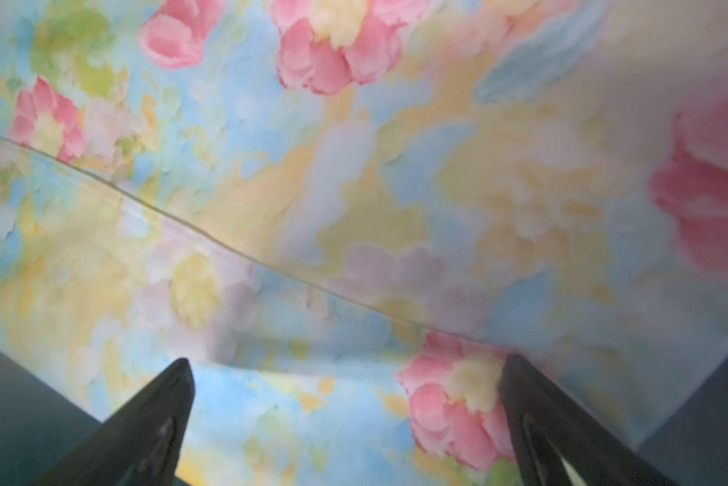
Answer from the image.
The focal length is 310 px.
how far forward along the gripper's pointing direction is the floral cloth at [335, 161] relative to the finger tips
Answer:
3.6cm
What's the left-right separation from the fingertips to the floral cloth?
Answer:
0.1cm to the left
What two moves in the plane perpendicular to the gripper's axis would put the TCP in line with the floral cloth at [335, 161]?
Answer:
0.1cm to the left, 5.2cm up
